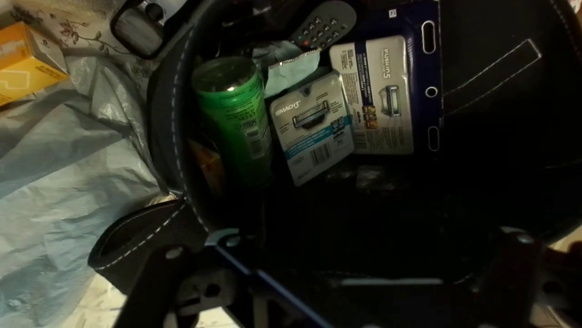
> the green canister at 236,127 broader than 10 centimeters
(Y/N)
N.
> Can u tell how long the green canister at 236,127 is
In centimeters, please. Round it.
15 centimeters.
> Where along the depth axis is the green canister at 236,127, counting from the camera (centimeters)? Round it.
34 centimeters.
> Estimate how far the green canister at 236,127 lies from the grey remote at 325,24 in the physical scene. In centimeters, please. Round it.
15 centimeters.
